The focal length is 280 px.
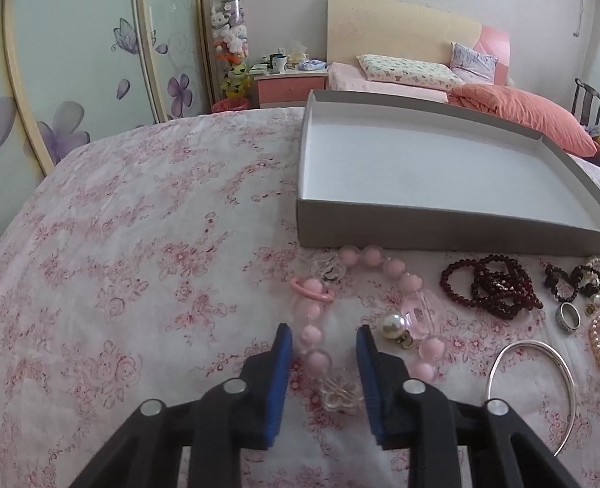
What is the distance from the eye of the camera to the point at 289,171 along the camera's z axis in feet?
0.72

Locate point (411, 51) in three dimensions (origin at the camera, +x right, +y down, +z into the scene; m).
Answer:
(0.757, -1.422, 1.578)

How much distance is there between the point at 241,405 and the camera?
0.07m

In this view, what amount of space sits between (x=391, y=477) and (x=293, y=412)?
0.05 m

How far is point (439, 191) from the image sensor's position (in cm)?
19.9

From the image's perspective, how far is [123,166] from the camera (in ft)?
0.85

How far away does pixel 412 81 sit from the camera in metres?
1.40

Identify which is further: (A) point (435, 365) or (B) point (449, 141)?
(B) point (449, 141)

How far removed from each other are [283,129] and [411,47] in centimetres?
199.8

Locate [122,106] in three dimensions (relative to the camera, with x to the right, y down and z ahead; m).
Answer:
(-0.767, -0.596, 0.918)

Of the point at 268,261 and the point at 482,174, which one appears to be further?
the point at 482,174

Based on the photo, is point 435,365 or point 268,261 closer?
point 435,365

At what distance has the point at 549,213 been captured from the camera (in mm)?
184

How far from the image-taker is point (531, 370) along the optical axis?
0.324 ft

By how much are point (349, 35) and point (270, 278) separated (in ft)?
6.76

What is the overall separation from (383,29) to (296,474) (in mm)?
2210

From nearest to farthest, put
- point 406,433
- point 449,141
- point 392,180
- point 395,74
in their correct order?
point 406,433, point 392,180, point 449,141, point 395,74

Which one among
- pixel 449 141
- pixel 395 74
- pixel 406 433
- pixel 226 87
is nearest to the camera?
pixel 406 433

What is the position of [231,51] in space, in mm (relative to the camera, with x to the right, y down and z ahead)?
(-488, -1302, 1536)

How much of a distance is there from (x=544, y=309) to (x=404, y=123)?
24.1cm

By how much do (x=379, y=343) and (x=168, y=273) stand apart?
0.12m

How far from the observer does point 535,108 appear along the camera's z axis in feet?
2.60

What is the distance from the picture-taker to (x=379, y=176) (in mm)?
211
